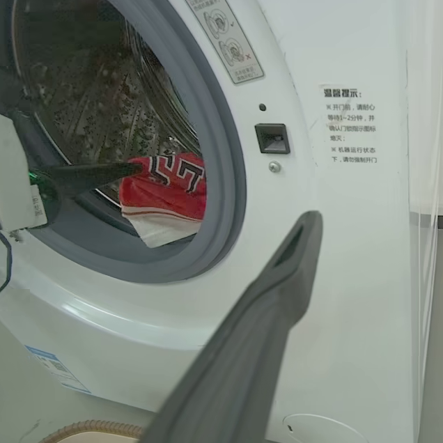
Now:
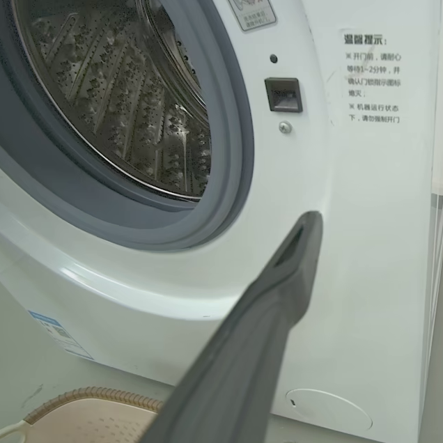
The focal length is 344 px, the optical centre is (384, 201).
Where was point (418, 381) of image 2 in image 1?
[410, 400]
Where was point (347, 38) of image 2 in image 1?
[327, 92]
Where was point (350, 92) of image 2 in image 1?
[332, 138]
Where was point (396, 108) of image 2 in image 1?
[373, 150]
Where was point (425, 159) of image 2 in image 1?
[402, 193]
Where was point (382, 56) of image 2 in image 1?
[358, 107]
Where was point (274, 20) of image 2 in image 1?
[262, 75]
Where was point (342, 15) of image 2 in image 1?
[322, 72]
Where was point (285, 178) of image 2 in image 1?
[276, 212]
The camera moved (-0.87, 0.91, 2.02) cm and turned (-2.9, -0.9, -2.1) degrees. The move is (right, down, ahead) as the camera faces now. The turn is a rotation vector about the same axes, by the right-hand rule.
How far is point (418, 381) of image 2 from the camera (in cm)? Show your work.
In image 1: (410, 400)
Lens distortion: small
Without the rotation = (410, 400) rotated by (2.9, 0.9, 2.1) degrees = (408, 378)
Disparity in x = 408 - 418 = -10 px
Pixels from centre = 408 - 384 = 24 px
Depth = (focal length · move right - pixels from centre · move ahead) / disparity = (344 · (-0.87) - 24 · 2.02) / (-10) = (-299.28 - 48.48) / (-10) = -347.76 / (-10) = 34.8 cm
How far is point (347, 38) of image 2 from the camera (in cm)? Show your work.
In image 1: (327, 92)
Lens distortion: small
Without the rotation = (327, 92) rotated by (2.9, 0.9, 2.1) degrees = (336, 71)
Disparity in y = 71 - 38 = 33 px
Pixels from centre = 71 - 201 = -130 px
Depth = (focal length · move down - pixels from centre · move ahead) / disparity = (344 · 0.91 - (-130) · 2.02) / 33 = (313.04 - (-262.6)) / 33 = 575.64 / 33 = 17.4 cm
